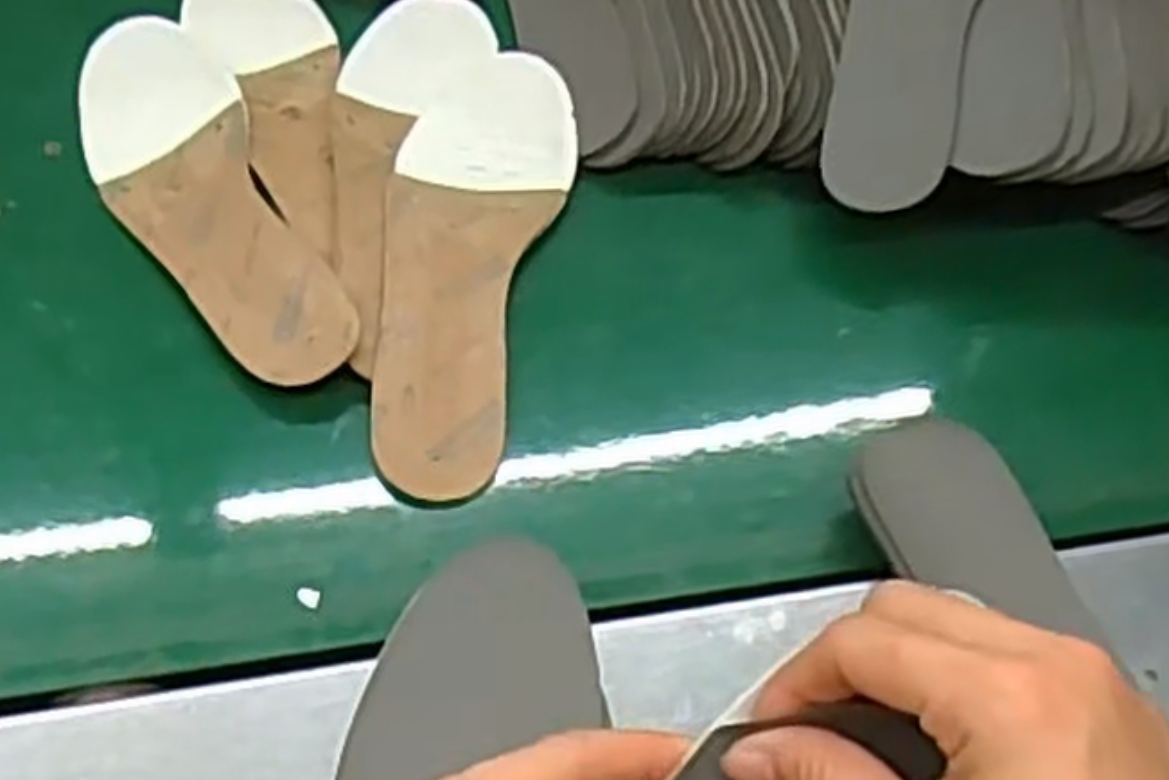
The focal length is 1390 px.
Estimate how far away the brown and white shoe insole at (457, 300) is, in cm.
63.5
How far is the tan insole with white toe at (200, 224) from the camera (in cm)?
65.6
